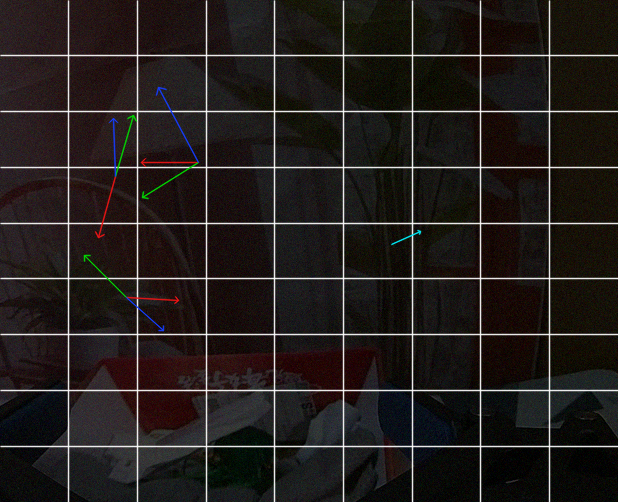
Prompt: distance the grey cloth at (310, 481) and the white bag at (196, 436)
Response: 0.126 metres

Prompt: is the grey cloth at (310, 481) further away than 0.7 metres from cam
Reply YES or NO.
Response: NO

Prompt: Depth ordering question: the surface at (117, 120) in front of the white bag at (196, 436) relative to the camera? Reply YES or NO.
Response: NO

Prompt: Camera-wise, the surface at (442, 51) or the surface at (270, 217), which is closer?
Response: the surface at (442, 51)

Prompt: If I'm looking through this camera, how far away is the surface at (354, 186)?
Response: 0.609 metres

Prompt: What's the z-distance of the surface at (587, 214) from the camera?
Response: 0.569 metres

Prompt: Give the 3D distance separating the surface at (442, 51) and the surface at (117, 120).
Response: 0.432 metres

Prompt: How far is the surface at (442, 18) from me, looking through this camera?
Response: 0.523 metres

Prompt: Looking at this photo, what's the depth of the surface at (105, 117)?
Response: 0.591 metres

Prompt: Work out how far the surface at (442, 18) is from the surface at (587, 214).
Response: 0.314 metres

